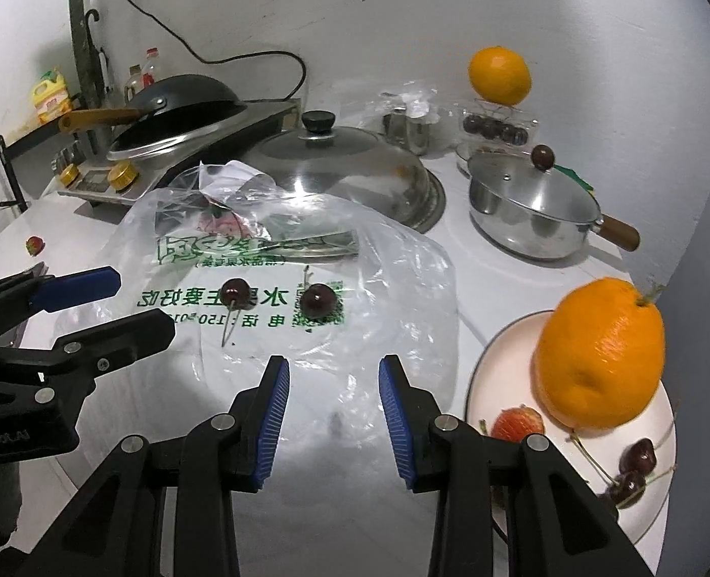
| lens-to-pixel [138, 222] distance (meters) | 0.213 |
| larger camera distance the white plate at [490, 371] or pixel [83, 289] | white plate at [490, 371] |
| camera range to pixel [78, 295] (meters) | 0.126 |
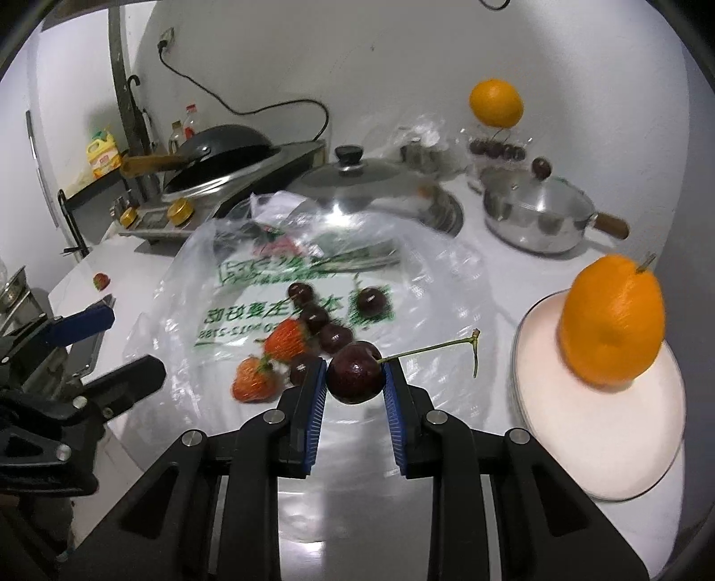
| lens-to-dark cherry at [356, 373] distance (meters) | 0.108 |
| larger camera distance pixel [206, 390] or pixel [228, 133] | pixel [228, 133] |
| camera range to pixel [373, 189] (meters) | 0.328 |
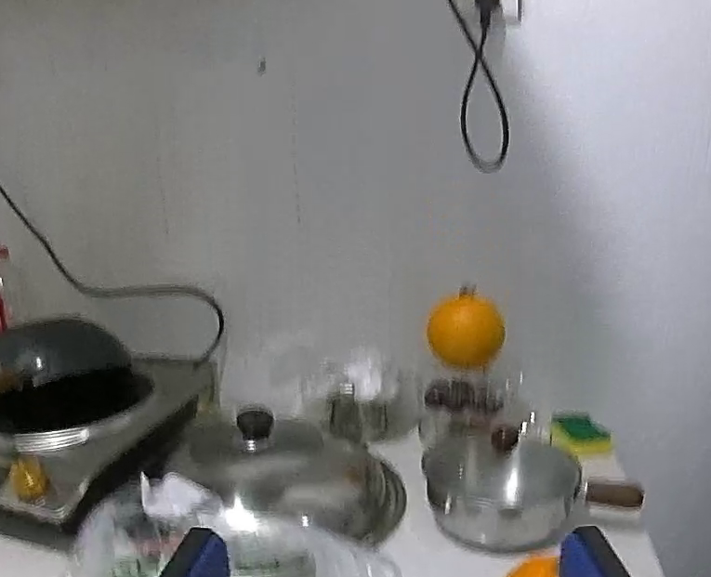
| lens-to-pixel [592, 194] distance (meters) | 0.743 |
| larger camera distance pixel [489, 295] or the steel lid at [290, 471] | pixel [489, 295] |
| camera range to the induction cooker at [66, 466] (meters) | 0.529 |
